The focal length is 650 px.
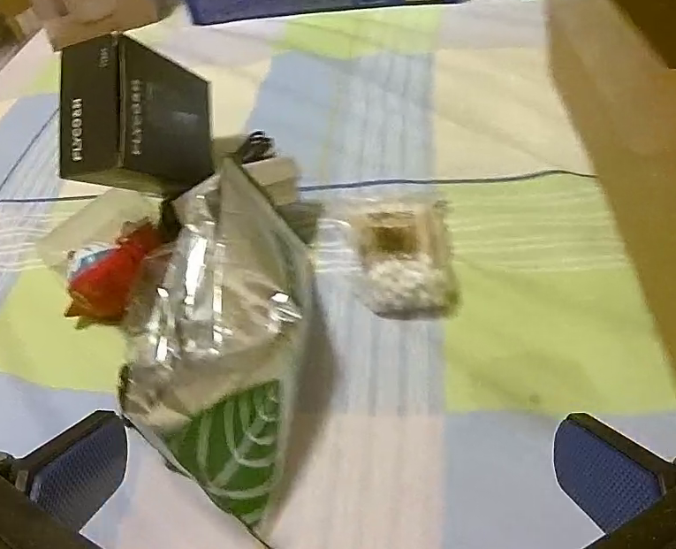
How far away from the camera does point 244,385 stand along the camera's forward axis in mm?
265

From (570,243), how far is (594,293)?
38 mm

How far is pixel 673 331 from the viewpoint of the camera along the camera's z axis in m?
0.28

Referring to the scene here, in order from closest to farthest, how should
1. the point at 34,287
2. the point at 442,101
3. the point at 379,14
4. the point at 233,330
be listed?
1. the point at 233,330
2. the point at 34,287
3. the point at 442,101
4. the point at 379,14

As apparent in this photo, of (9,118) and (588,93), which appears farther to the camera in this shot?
(9,118)

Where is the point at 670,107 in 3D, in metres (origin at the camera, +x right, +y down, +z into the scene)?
(0.135, -0.067, 0.238)

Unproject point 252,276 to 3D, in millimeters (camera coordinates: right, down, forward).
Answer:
(-39, 1, 303)

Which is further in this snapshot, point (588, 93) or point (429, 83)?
point (429, 83)

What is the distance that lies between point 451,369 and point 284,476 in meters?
0.10

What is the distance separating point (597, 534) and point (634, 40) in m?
0.21

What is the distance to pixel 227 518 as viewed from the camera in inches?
10.97

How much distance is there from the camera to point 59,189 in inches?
19.45

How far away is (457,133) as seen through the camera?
1.460ft

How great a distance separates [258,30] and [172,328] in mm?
427

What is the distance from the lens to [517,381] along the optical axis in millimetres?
306

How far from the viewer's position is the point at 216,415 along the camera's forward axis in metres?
0.25

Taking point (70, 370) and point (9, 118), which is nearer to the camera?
point (70, 370)

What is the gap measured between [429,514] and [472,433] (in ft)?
0.14

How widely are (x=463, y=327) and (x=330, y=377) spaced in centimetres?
7.2

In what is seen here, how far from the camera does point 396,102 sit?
0.49m

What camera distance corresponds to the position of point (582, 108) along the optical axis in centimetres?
39.2

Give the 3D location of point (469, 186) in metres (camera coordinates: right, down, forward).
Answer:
(0.083, -0.055, 0.408)

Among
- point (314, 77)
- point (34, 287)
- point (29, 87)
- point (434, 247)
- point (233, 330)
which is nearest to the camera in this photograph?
point (233, 330)
